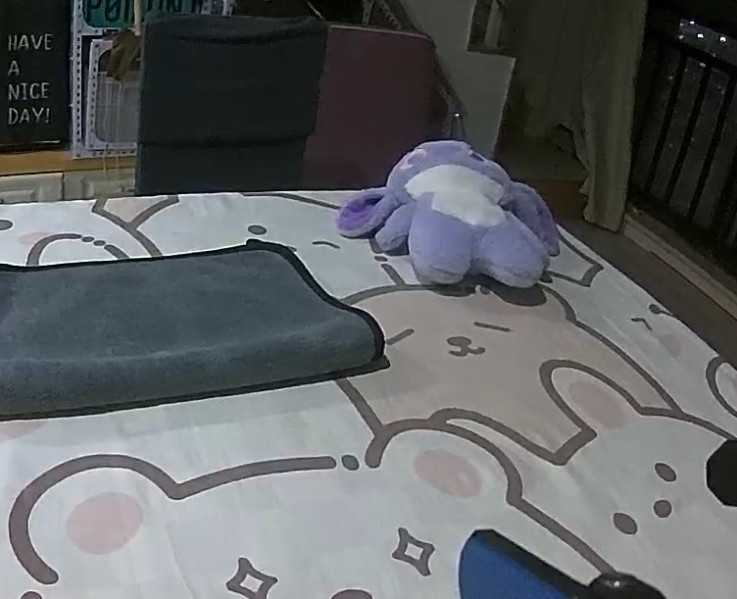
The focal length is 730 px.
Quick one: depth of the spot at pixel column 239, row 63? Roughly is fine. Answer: The depth is 136 cm.
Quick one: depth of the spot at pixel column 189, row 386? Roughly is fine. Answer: The depth is 49 cm.
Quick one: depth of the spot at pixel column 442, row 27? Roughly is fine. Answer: The depth is 247 cm.
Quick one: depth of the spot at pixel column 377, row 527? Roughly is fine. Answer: The depth is 43 cm.
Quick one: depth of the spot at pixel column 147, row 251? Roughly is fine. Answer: The depth is 67 cm.
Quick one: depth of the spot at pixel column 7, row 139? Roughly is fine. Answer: The depth is 206 cm.
